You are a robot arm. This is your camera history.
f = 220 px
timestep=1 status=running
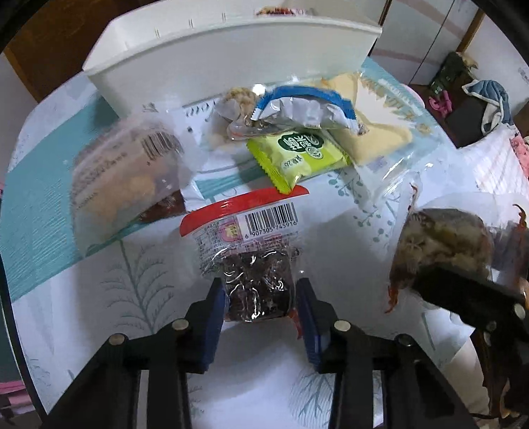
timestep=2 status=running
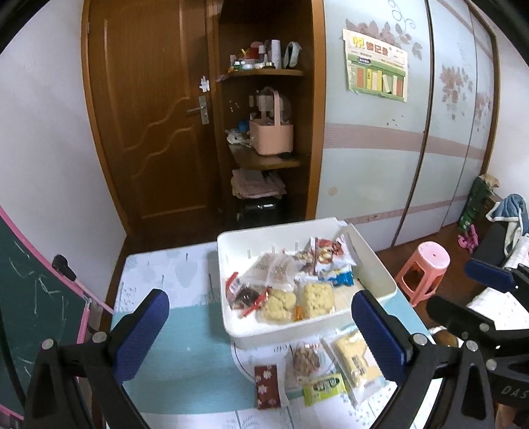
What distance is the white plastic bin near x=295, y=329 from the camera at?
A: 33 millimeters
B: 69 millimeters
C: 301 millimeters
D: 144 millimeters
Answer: C: 301 millimeters
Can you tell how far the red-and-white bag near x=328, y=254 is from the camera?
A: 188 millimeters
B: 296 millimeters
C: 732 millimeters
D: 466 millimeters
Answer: D: 466 millimeters
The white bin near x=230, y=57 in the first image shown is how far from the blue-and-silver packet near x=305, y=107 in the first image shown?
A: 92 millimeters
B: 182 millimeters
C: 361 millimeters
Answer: A: 92 millimeters
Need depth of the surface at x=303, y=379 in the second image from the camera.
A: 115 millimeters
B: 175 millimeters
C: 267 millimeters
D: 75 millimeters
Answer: C: 267 millimeters
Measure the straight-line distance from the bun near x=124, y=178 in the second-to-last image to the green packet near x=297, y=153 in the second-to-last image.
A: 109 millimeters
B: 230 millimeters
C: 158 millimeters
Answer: A: 109 millimeters
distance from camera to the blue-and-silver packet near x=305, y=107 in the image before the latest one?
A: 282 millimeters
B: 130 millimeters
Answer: B: 130 millimeters
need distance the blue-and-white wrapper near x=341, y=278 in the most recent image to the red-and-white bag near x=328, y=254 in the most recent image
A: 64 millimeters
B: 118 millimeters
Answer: A: 64 millimeters
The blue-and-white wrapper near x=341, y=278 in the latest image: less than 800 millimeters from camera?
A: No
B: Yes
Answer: B: Yes
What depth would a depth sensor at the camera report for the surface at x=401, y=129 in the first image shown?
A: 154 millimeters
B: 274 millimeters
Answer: A: 154 millimeters
